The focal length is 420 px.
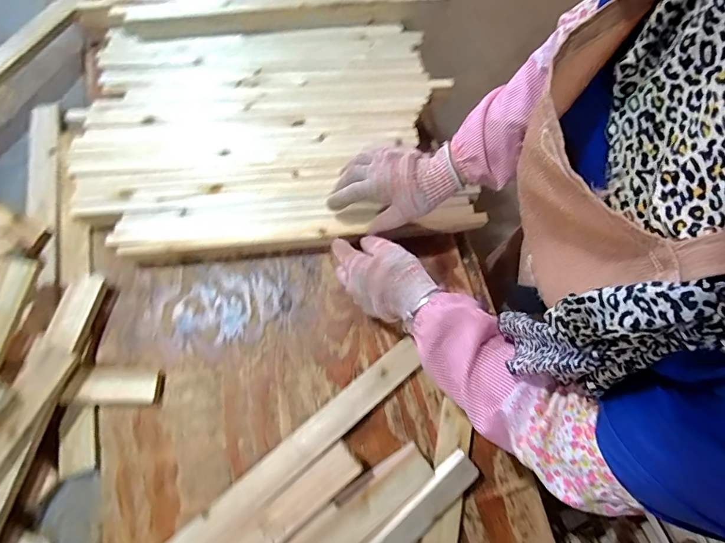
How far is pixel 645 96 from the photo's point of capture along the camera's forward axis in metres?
0.225

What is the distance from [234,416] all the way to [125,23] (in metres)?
0.604

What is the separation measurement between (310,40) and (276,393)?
0.549 metres

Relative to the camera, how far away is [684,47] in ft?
0.664

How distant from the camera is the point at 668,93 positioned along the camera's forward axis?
21.2 centimetres

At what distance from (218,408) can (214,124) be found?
399 mm

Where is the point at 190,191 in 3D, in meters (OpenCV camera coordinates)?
(-0.234, -0.111, 0.606)

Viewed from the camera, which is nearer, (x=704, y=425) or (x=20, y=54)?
(x=704, y=425)

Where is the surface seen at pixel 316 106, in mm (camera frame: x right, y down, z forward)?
(-67, -252, 650)

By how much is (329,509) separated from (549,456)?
272 millimetres

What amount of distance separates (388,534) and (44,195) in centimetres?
65.8

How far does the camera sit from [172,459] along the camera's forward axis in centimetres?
52.6

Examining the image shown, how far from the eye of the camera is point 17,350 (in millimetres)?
551

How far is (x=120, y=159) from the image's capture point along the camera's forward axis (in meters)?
0.625

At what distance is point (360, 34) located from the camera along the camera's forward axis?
0.698m

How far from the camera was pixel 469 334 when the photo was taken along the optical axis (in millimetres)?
395

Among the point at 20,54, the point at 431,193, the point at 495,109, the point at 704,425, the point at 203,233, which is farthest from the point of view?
the point at 20,54

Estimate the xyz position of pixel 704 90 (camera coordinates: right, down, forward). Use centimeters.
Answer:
(17.0, -9.0, 19.5)

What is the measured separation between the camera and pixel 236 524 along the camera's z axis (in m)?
0.478

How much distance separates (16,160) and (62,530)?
533mm

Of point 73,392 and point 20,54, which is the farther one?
point 20,54

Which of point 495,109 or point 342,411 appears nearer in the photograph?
point 495,109

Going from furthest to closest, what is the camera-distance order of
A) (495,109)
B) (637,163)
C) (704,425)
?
(495,109)
(637,163)
(704,425)
